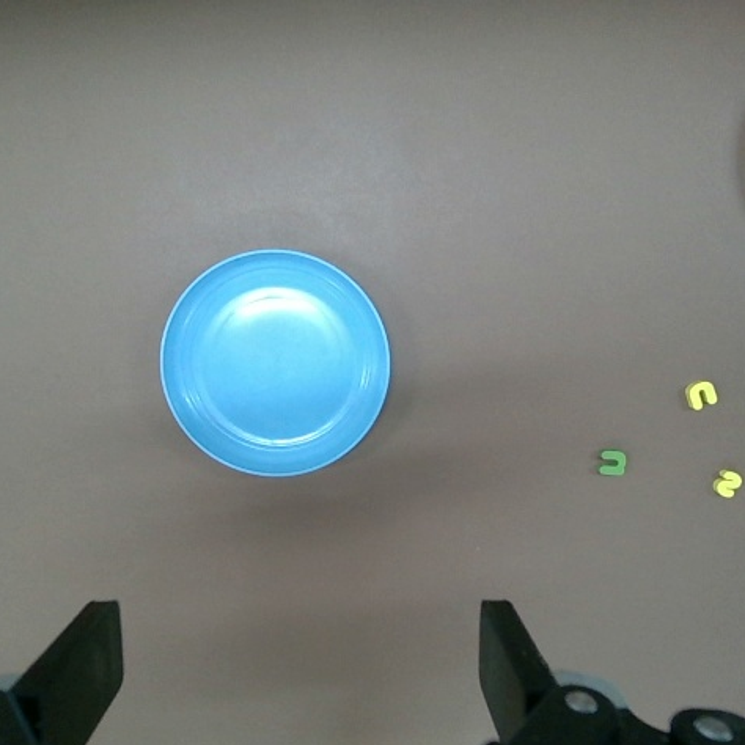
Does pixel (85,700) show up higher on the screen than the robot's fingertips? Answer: No.
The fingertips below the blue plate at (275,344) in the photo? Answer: Yes.
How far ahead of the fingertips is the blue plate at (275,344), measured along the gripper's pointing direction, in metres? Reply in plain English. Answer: The gripper's remaining advance to be level with the blue plate at (275,344) is 0.385 metres.
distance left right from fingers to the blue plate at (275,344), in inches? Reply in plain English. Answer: Compared with the fingertips, the blue plate at (275,344) sits off to the side by 1.9 inches left.
